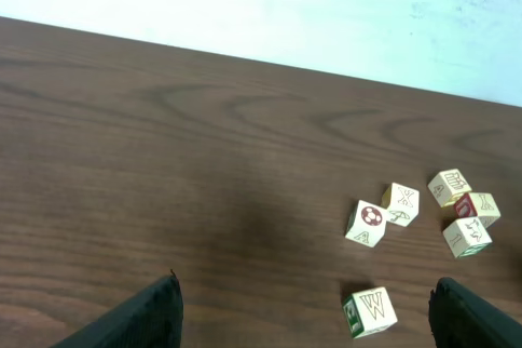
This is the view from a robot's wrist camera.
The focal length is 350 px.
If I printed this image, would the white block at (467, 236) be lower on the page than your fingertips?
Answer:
No
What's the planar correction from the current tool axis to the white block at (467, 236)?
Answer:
159 millimetres to the right / 138 millimetres down
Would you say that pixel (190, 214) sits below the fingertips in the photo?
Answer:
No
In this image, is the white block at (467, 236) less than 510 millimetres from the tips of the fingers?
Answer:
Yes
